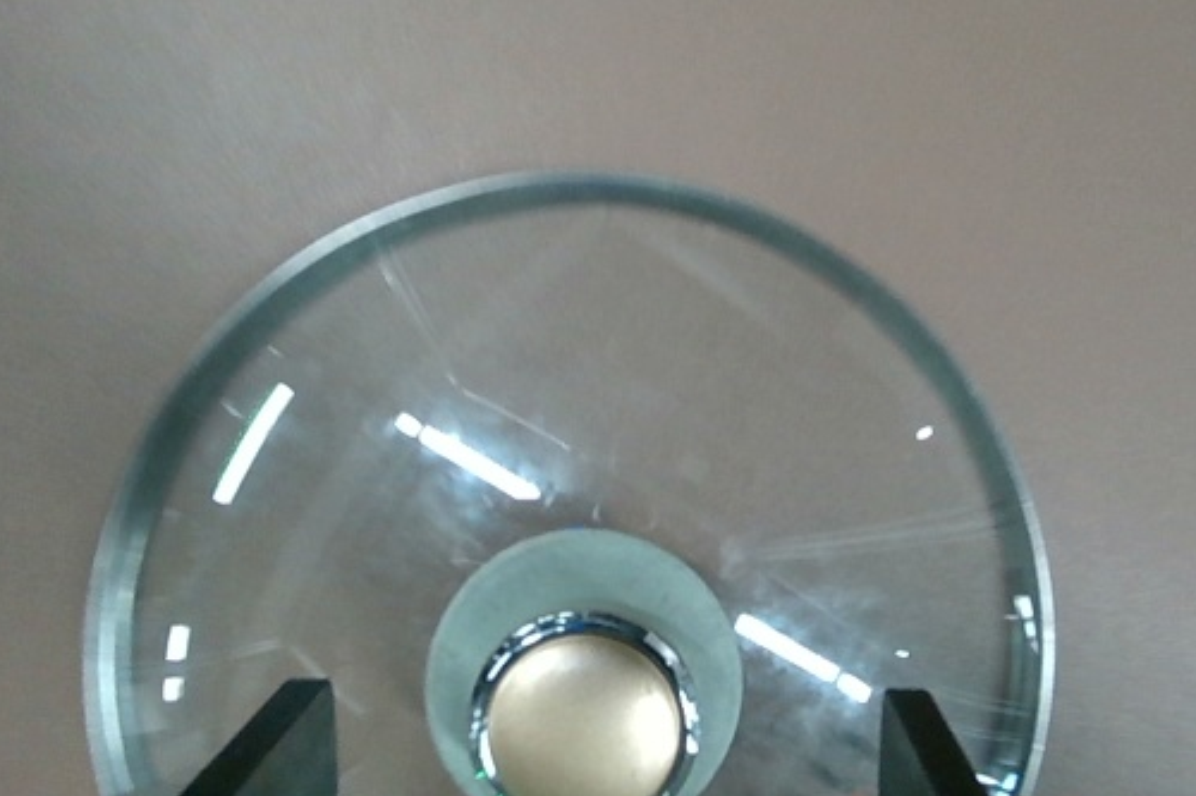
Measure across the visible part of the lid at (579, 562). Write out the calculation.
Actual size ≈ 24.6 cm
Edges: (96, 562), (1041, 562)
Apparent size = 1041 - 96 = 945 px
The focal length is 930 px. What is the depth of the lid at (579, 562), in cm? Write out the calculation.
Depth = focal length · actual size / apparent size = 930 · 24.6 / 945 = 24.2 cm
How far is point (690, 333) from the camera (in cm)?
24.3
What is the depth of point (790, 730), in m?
0.245
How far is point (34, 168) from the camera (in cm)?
23.2
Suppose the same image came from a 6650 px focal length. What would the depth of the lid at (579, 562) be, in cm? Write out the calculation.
Depth = focal length · actual size / apparent size = 6650 · 24.6 / 945 = 173.1 cm
